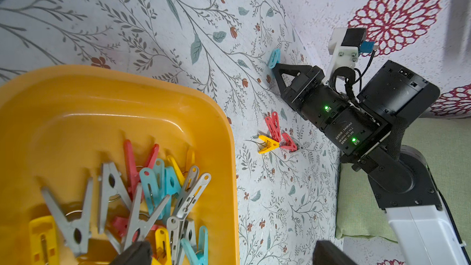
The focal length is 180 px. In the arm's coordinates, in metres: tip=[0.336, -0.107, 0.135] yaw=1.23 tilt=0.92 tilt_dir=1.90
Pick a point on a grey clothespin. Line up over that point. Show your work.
Grey clothespin: pixel (74, 229)
Where the gripper would land: (153, 209)
Offset right in the image ≈ -0.055 m
Offset up in the image ≈ -0.006 m
Image right, in the arm's axes = (cos(yaw), sin(yaw)) = (cos(1.23), sin(1.23)) = (0.334, 0.942)
Image up, in the arm's axes = (-sin(yaw), cos(yaw)) = (-0.942, 0.334)
Move = offset right × image right + offset up × image up = -0.055 × (0.334, 0.942) + (-0.006) × (-0.942, 0.334) = (-0.013, -0.054) m
Target = tip + move = (0.336, -0.107) + (-0.013, -0.054) = (0.323, -0.161) m
Distance to move = √((-0.013)² + (-0.054)²) = 0.056 m
Lined up to begin with (within 0.02 m)? 0.056 ≥ 0.02, so no
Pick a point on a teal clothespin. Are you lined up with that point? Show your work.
Teal clothespin: pixel (198, 258)
Where the gripper would land: (153, 209)
Offset right in the image ≈ 0.050 m
Offset up in the image ≈ -0.061 m
Image right, in the arm's axes = (cos(yaw), sin(yaw)) = (cos(1.23), sin(1.23)) = (0.334, 0.942)
Image up, in the arm's axes = (-sin(yaw), cos(yaw)) = (-0.942, 0.334)
Move = offset right × image right + offset up × image up = 0.050 × (0.334, 0.942) + (-0.061) × (-0.942, 0.334) = (0.074, 0.027) m
Target = tip + move = (0.336, -0.107) + (0.074, 0.027) = (0.410, -0.080) m
Distance to move = √(0.074² + 0.027²) = 0.079 m
Lined up (within 0.02 m)? 0.079 ≥ 0.02, so no
